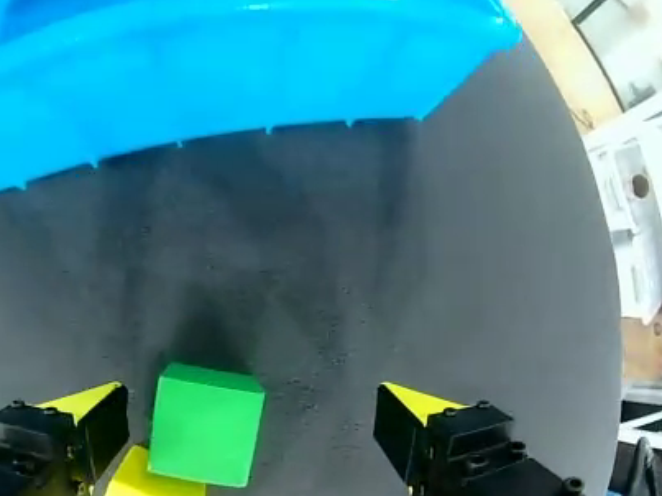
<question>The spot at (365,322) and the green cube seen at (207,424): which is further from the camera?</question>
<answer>the spot at (365,322)</answer>
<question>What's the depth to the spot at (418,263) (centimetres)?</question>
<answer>13.0cm</answer>
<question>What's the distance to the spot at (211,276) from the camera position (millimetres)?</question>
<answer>109mm</answer>
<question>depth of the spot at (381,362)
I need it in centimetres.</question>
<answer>11.9cm</answer>
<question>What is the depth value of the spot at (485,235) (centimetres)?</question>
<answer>14.2cm</answer>
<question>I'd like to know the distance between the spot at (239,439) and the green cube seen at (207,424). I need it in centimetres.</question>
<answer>0.9cm</answer>
